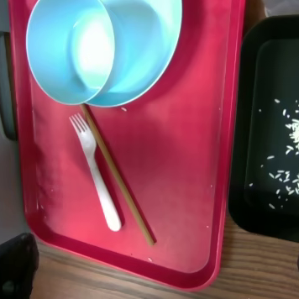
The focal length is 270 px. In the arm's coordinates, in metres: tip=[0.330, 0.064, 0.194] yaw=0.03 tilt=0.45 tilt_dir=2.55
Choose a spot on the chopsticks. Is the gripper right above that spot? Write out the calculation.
Chopsticks: at (122, 186)
Going straight down, the gripper lands at: (236, 155)
Error right in the picture ≈ -0.143 m
Error up in the picture ≈ -0.057 m
Picture right, in the arm's axes = (cos(yaw), sin(yaw)) = (cos(0.03), sin(0.03)) = (1.000, 0.030)
Picture up, in the arm's axes = (-sin(yaw), cos(yaw)) = (-0.030, 1.000)
Move = error right × picture right + error up × picture up = -0.143 × (1.000, 0.030) + (-0.057) × (-0.030, 1.000) = (-0.141, -0.061) m
Target = tip + move = (0.330, 0.064) + (-0.141, -0.061) = (0.189, 0.003) m
Length of the move = √((-0.141)² + (-0.061)²) = 0.154 m
Lined up (within 0.02 m)? 0.154 ≥ 0.02, so no
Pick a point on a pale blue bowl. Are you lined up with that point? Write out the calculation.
Pale blue bowl: at (74, 42)
Going straight down, the gripper lands at: (236, 155)
Error right in the picture ≈ -0.204 m
Error up in the picture ≈ 0.120 m
Picture right, in the arm's axes = (cos(yaw), sin(yaw)) = (cos(0.03), sin(0.03)) = (1.000, 0.030)
Picture up, in the arm's axes = (-sin(yaw), cos(yaw)) = (-0.030, 1.000)
Move = error right × picture right + error up × picture up = -0.204 × (1.000, 0.030) + 0.120 × (-0.030, 1.000) = (-0.208, 0.114) m
Target = tip + move = (0.330, 0.064) + (-0.208, 0.114) = (0.122, 0.178) m
Length of the move = √((-0.208)² + 0.114²) = 0.237 m
Lined up (within 0.02 m)? 0.237 ≥ 0.02, so no
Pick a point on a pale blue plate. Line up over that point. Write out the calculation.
Pale blue plate: at (150, 42)
Going straight down, the gripper lands at: (236, 155)
Error right in the picture ≈ -0.101 m
Error up in the picture ≈ 0.112 m
Picture right, in the arm's axes = (cos(yaw), sin(yaw)) = (cos(0.03), sin(0.03)) = (1.000, 0.030)
Picture up, in the arm's axes = (-sin(yaw), cos(yaw)) = (-0.030, 1.000)
Move = error right × picture right + error up × picture up = -0.101 × (1.000, 0.030) + 0.112 × (-0.030, 1.000) = (-0.104, 0.109) m
Target = tip + move = (0.330, 0.064) + (-0.104, 0.109) = (0.226, 0.173) m
Length of the move = √((-0.104)² + 0.109²) = 0.151 m
Lined up before moving (within 0.02 m)? 0.151 ≥ 0.02, so no
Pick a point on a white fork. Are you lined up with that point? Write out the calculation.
White fork: at (97, 176)
Going straight down, the gripper lands at: (236, 155)
Error right in the picture ≈ -0.179 m
Error up in the picture ≈ -0.048 m
Picture right, in the arm's axes = (cos(yaw), sin(yaw)) = (cos(0.03), sin(0.03)) = (1.000, 0.030)
Picture up, in the arm's axes = (-sin(yaw), cos(yaw)) = (-0.030, 1.000)
Move = error right × picture right + error up × picture up = -0.179 × (1.000, 0.030) + (-0.048) × (-0.030, 1.000) = (-0.178, -0.053) m
Target = tip + move = (0.330, 0.064) + (-0.178, -0.053) = (0.152, 0.011) m
Length of the move = √((-0.178)² + (-0.053)²) = 0.186 m
Lined up (within 0.02 m)? 0.186 ≥ 0.02, so no
